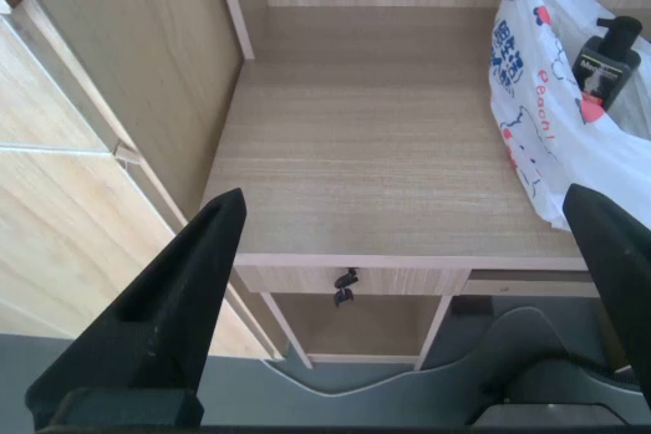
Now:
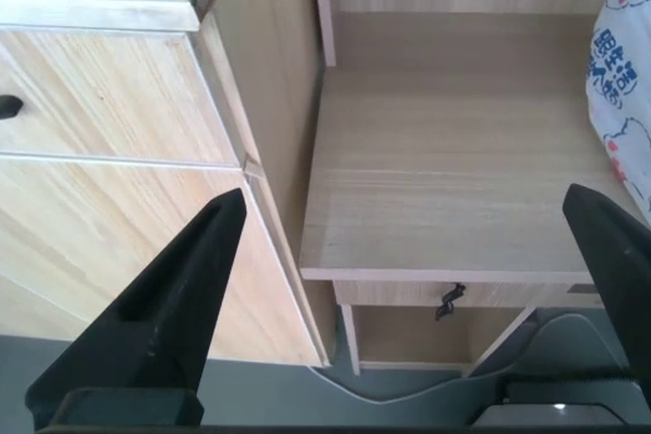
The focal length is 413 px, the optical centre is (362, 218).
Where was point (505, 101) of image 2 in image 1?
[416, 92]
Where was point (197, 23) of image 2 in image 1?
[7, 5]
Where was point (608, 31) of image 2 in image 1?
[504, 22]
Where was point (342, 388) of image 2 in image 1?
[295, 381]
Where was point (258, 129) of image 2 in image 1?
[128, 116]
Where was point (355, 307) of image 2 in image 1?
[274, 296]
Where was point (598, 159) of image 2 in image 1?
[498, 148]
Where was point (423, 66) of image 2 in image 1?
[341, 59]
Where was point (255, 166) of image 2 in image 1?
[131, 151]
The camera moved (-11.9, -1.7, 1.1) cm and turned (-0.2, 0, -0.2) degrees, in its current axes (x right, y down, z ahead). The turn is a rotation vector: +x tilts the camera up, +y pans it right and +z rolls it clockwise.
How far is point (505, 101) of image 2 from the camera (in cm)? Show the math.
In image 1: (416, 92)
Lens distortion: small
Without the rotation = (416, 92) rotated by (0.2, 0, 0.2) degrees = (417, 91)
Shift in x = 417 - 505 = -88 px
Pixels from centre = 417 - 362 = 55 px
Depth = (focal length * move right - pixels from centre * move ahead) / shift = (413 * (-11.9) - 55 * 1.1) / (-88) = (-4914.7 - 60.5) / (-88) = -4975.2 / (-88) = 56.5 cm
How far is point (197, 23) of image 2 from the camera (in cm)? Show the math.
In image 1: (7, 5)
Lens distortion: small
Without the rotation = (7, 5) rotated by (0.2, 0, 0.2) degrees = (7, 2)
Shift in x = 7 - 197 = -190 px
Pixels from centre = 7 - 362 = -355 px
Depth = (focal length * move right - pixels from centre * move ahead) / shift = (413 * (-11.9) - (-355) * 1.1) / (-190) = (-4914.7 - (-390.5)) / (-190) = -4524.2 / (-190) = 23.8 cm
